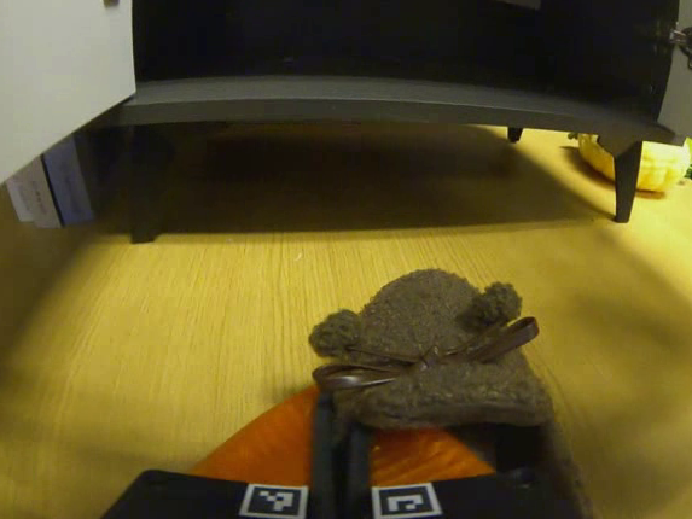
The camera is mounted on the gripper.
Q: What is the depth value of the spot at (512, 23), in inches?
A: 17.1 inches
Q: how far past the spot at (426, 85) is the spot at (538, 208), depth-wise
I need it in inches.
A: 3.8 inches
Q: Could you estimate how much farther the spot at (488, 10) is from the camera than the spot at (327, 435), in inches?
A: 12.3 inches
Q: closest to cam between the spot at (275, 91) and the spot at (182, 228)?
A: the spot at (275, 91)
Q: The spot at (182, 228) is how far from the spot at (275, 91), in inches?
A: 6.2 inches
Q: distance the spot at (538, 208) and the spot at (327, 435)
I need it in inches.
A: 14.1 inches
